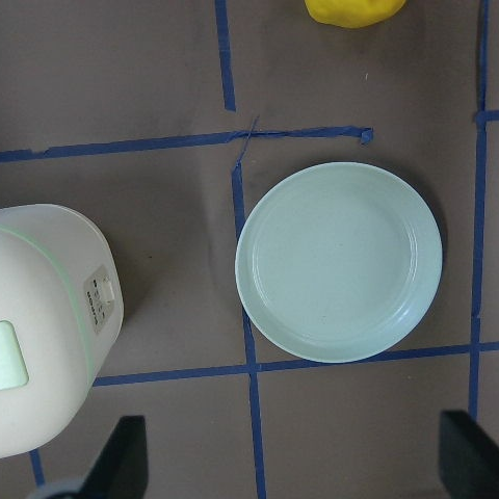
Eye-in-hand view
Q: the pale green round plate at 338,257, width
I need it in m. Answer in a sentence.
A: The true width of the pale green round plate at 338,257 is 0.199 m.
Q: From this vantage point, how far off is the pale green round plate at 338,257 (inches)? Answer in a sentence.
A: The pale green round plate at 338,257 appears at a camera distance of 18.8 in.
